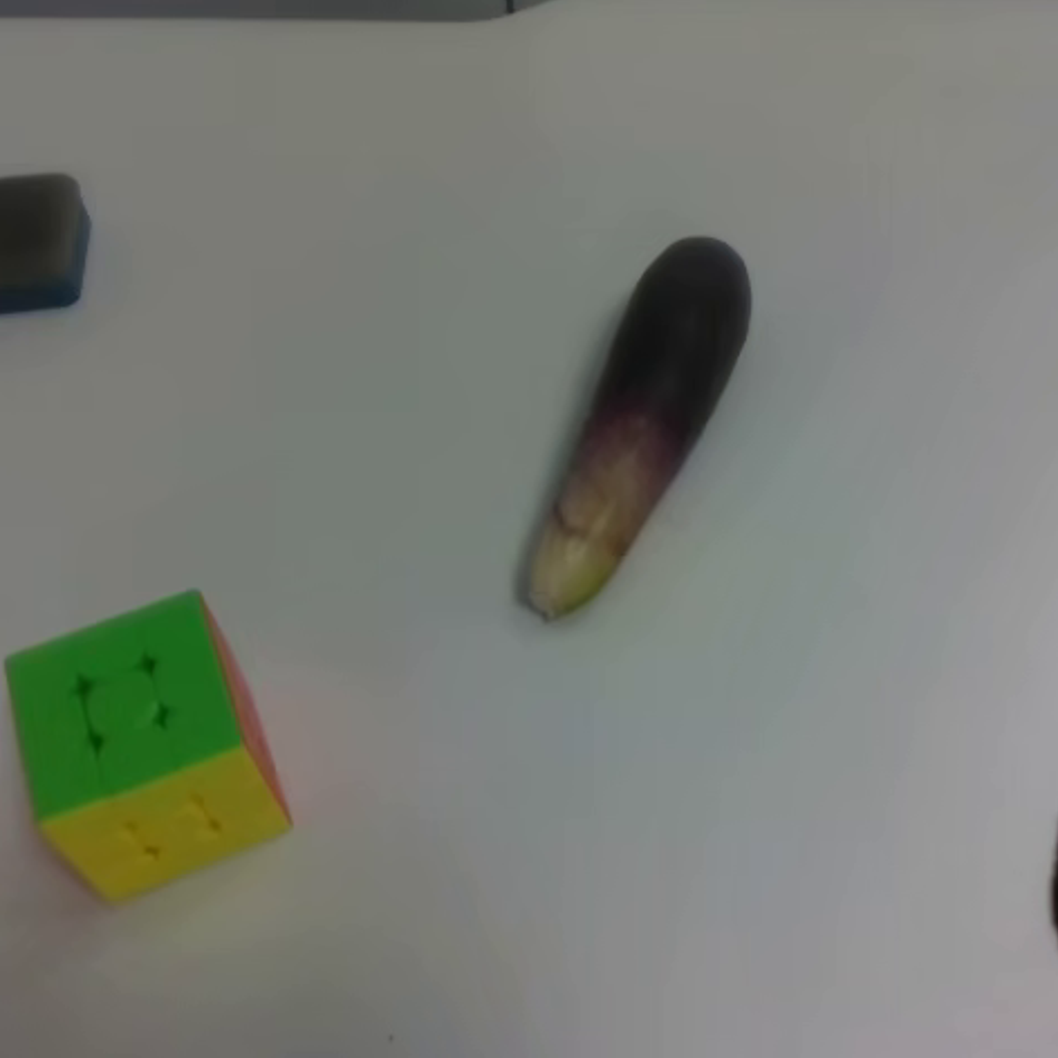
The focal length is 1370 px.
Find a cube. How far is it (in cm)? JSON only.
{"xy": [151, 776], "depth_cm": 34.2}
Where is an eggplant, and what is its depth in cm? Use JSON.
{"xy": [680, 339], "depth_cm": 45.0}
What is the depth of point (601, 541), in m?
0.425
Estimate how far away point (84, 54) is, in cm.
63.0
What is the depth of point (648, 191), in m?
0.551
